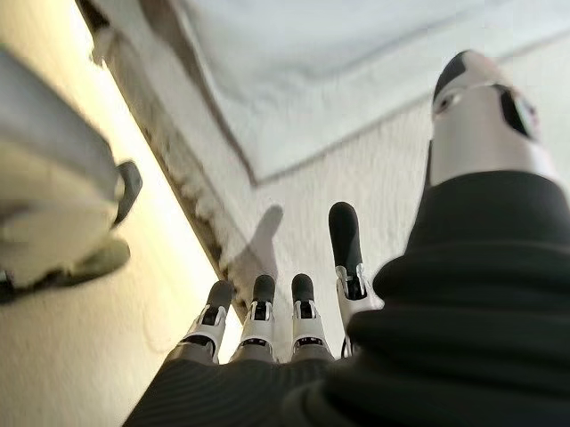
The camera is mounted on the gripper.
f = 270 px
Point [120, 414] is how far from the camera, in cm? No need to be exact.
33 centimeters.

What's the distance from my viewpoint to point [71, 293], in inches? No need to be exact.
14 inches.

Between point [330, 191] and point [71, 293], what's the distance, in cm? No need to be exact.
36 centimeters.

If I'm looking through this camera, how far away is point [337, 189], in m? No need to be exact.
0.25 meters.

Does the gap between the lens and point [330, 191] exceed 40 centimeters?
No.

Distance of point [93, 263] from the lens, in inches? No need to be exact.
14 inches.

